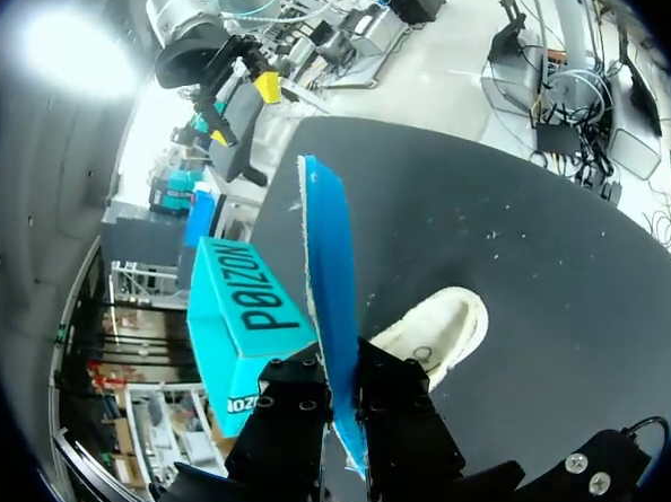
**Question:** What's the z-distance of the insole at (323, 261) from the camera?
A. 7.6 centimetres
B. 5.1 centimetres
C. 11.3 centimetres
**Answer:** A.

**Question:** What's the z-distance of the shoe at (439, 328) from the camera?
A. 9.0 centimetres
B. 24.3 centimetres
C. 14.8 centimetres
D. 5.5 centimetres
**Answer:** B.

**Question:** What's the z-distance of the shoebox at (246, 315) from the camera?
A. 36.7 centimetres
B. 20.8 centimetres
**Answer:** A.

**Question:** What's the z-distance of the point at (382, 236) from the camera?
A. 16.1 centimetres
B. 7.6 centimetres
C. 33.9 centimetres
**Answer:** C.

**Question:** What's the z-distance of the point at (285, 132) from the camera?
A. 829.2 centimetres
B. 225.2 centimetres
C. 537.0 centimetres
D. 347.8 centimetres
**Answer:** B.

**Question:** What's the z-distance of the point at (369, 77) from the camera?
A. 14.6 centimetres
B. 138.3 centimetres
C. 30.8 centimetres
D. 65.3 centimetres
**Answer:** B.

